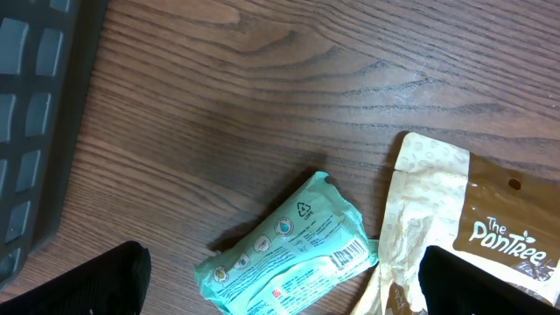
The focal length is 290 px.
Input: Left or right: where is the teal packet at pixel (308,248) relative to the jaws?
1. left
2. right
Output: 2.
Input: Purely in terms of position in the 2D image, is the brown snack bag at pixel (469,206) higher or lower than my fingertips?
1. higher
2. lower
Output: 1.
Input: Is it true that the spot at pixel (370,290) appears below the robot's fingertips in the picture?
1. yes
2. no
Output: 1.
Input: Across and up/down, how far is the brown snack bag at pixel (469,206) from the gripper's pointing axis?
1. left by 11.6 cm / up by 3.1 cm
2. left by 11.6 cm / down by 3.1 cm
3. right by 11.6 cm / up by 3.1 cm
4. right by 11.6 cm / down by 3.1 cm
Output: 4.
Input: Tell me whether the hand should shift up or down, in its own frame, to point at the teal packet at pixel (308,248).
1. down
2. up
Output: 1.
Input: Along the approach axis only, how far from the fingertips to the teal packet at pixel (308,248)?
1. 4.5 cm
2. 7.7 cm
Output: 2.
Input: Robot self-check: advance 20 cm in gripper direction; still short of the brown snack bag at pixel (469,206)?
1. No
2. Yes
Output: 1.
